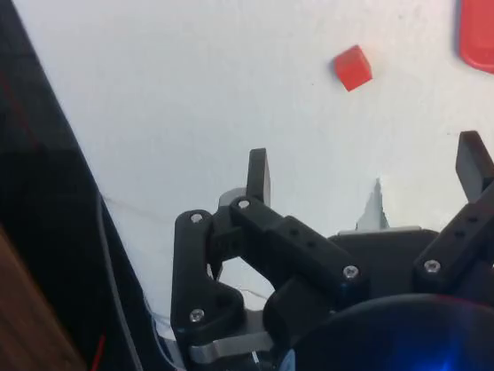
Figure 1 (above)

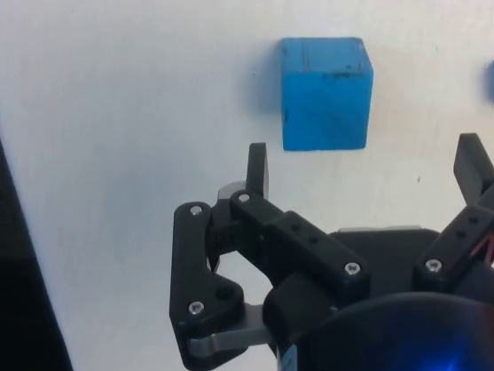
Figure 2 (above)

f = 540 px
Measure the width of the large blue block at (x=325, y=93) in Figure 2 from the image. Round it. 5 centimeters
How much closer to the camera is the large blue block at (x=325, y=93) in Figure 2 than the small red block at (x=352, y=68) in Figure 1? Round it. 26 centimeters
